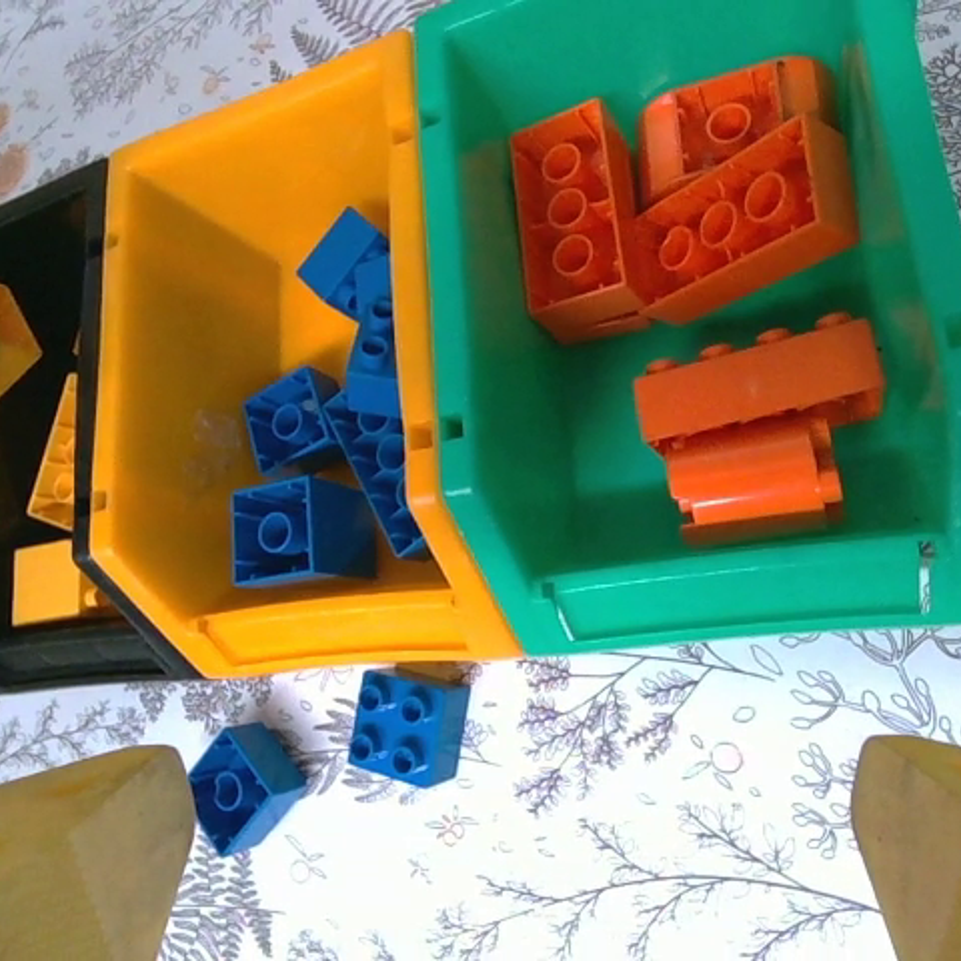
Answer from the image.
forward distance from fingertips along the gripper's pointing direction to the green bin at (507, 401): 13.1 cm.
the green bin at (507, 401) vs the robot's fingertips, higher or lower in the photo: Higher.
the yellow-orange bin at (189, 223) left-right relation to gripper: Left.
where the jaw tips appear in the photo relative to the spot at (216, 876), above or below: Above.
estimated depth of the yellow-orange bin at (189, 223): 27.9 cm.
